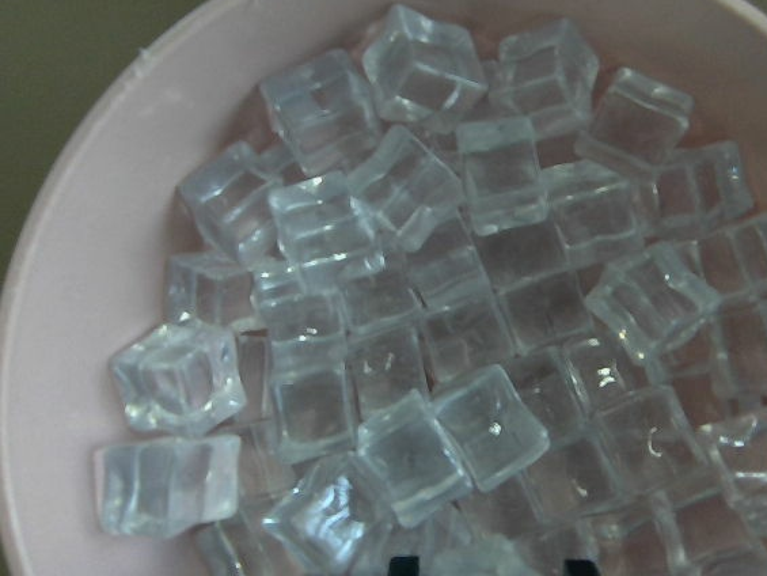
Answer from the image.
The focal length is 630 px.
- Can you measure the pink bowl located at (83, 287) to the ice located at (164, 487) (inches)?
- About 1.9 in
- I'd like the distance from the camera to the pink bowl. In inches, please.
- About 5.5 in
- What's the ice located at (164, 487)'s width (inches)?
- About 0.8 in
